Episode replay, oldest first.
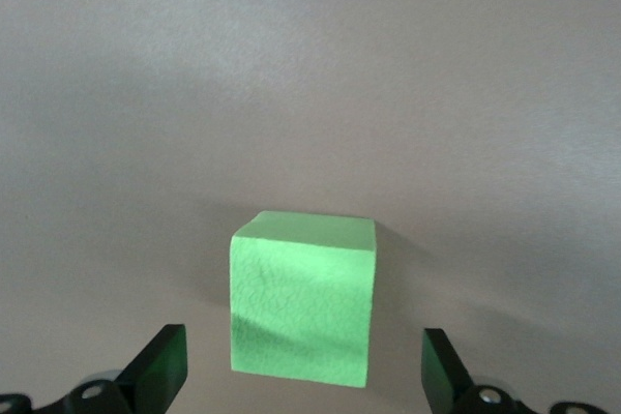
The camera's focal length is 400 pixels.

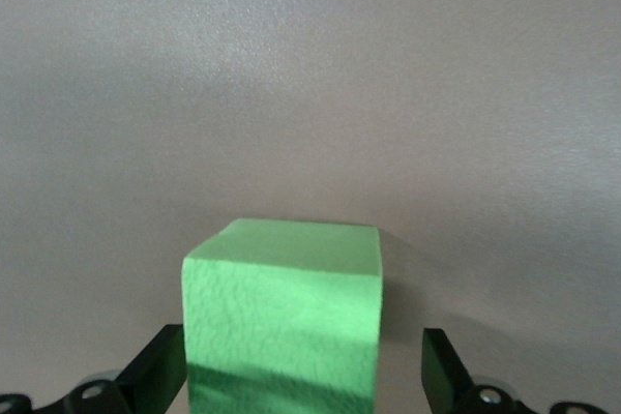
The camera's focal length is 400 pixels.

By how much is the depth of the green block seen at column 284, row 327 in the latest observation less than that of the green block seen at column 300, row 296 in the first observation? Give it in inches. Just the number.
1.9
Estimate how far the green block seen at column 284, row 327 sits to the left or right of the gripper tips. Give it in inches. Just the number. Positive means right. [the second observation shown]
-0.1
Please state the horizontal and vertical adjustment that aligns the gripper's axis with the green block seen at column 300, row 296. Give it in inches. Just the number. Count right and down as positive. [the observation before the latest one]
(-0.1, -0.8)
